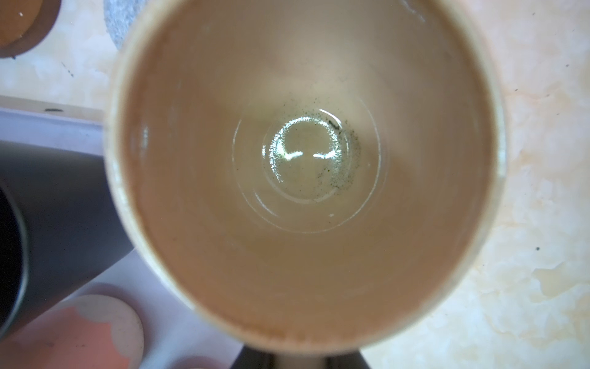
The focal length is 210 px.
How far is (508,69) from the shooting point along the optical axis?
0.18 m

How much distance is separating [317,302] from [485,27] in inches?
9.89

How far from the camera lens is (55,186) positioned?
9.3 centimetres

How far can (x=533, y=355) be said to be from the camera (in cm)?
19.2

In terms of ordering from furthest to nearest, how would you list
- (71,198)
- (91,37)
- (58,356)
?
(91,37), (58,356), (71,198)

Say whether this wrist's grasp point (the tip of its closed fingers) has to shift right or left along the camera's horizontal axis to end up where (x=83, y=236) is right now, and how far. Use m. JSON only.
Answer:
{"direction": "left", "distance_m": 0.102}

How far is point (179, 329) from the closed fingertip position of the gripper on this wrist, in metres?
0.16

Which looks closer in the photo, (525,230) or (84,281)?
(84,281)

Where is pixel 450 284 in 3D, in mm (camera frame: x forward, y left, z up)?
(55, -40, -27)

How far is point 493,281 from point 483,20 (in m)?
0.22

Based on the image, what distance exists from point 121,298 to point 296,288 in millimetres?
202

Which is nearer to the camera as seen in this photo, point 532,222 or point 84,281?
point 84,281

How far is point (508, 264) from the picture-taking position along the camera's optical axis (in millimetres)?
188

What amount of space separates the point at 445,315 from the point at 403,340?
0.04m

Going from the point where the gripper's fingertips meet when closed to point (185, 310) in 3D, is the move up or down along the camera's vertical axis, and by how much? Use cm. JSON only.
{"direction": "down", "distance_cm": 6.0}

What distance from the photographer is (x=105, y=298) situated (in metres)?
0.17

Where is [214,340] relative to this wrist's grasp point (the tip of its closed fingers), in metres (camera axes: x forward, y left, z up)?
(0.090, 0.073, -0.087)

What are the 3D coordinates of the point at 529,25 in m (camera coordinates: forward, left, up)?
(0.180, -0.202, 0.124)

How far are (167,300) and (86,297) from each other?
0.06 meters

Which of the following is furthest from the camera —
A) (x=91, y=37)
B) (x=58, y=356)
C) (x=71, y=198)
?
(x=91, y=37)

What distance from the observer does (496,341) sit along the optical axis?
191 millimetres

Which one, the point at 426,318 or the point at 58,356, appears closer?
the point at 58,356

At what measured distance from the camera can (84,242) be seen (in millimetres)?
100

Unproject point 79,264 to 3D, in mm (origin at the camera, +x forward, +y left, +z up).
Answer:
(100, 106, -40)

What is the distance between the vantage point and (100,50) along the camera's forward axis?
0.577ft

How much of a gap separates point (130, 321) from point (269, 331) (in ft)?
0.61

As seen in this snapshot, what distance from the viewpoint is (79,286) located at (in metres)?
0.11
